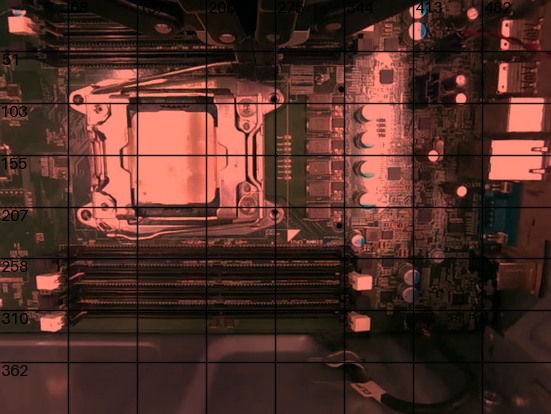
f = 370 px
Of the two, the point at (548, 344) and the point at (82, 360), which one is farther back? the point at (82, 360)
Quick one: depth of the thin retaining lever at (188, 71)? 0.175 metres
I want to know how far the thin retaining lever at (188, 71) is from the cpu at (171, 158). 0.043 metres
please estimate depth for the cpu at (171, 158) 0.174 metres
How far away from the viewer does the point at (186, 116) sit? 0.172 metres
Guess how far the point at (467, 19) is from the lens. 0.163 metres
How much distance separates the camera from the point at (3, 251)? 0.190 metres
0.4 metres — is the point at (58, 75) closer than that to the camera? yep
